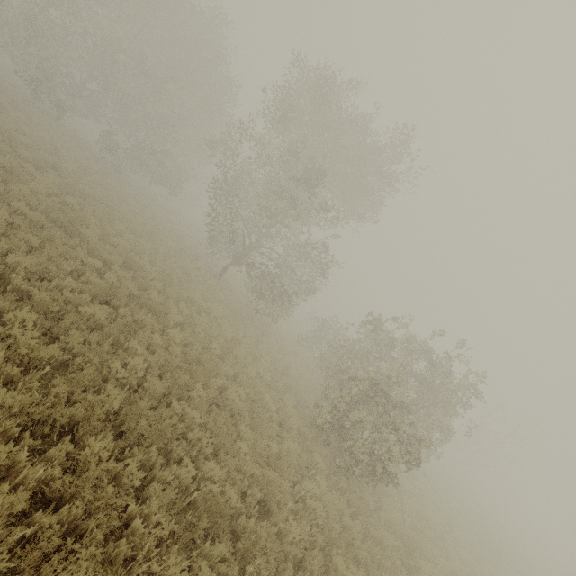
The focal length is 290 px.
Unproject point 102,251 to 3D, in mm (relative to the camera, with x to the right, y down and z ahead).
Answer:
(-6514, -1277, 10094)

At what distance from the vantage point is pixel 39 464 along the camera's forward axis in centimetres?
367

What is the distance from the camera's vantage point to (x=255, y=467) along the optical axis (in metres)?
7.06

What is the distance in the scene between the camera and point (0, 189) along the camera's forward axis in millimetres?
8750

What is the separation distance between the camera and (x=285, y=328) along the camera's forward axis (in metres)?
27.9

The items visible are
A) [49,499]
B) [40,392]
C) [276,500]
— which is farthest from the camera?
[276,500]

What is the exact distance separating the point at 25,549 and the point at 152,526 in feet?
5.40

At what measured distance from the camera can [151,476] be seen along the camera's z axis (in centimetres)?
498

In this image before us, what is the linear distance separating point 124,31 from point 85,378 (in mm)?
31453

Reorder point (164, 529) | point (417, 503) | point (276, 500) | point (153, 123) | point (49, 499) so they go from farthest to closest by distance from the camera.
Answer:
1. point (153, 123)
2. point (417, 503)
3. point (276, 500)
4. point (164, 529)
5. point (49, 499)

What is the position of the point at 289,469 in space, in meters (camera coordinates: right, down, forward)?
(0.04, 4.76, 7.56)

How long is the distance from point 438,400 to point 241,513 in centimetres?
1073

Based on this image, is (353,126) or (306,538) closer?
(306,538)

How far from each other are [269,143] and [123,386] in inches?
674

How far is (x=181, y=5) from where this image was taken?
22.6 m

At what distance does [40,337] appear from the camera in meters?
5.65

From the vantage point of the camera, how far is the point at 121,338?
742 centimetres

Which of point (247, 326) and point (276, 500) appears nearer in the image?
point (276, 500)

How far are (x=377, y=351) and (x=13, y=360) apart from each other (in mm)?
16184

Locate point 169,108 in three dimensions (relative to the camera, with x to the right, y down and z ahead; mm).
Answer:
(-11147, -16911, 27125)

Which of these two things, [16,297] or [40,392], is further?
[16,297]

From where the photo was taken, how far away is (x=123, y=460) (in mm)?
5059

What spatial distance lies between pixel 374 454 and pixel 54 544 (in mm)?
9400
